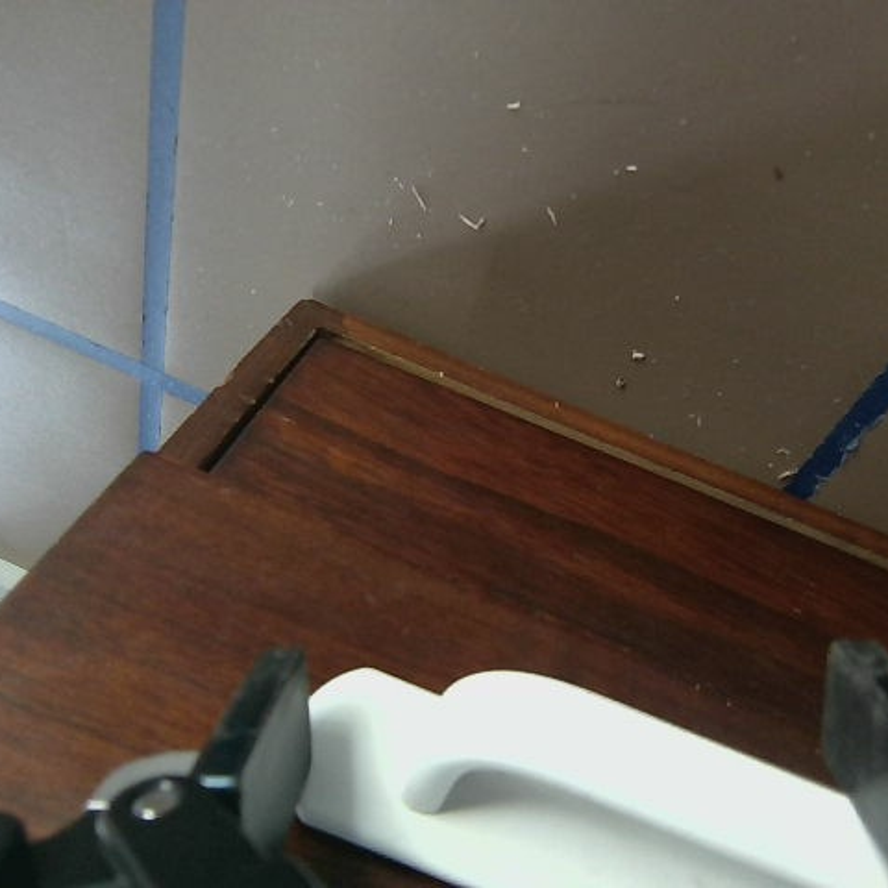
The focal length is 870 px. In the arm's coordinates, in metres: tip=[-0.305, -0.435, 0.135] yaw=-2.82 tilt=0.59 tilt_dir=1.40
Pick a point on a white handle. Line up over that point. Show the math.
White handle: at (618, 748)
Spot straight below the gripper: (567, 651)
Gap right in the image: about 0.014 m
Gap up in the image: about 0.000 m
Image right, in the arm's axes = (cos(yaw), sin(yaw)) = (cos(-2.82), sin(-2.82)) = (-0.949, -0.316)
Image up, in the arm's axes = (-sin(yaw), cos(yaw)) = (0.316, -0.949)
Move = gap right * image right + gap up * image up = 0.014 * (-0.949, -0.316) + 0.000 * (0.316, -0.949) = (-0.013, -0.004) m
Target = tip + move = (-0.305, -0.435) + (-0.013, -0.004) = (-0.318, -0.439) m
Distance to move = sqrt((-0.013)^2 + (-0.004)^2) = 0.014 m
Already lined up (within 0.02 m)? 0.014 < 0.02, so yes
